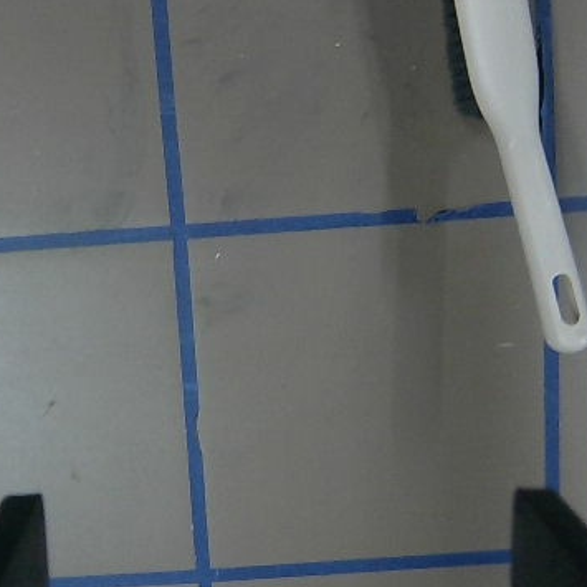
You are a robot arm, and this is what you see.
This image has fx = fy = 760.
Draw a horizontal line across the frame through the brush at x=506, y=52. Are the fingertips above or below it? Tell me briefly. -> The fingertips appear below the brush at x=506, y=52 in the frame.
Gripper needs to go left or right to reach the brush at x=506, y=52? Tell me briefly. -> Looks like right.
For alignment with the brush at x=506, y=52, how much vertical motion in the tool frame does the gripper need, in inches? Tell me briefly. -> 5.2 in up.
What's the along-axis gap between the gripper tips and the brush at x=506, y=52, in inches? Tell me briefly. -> Around 10.9 in forward.
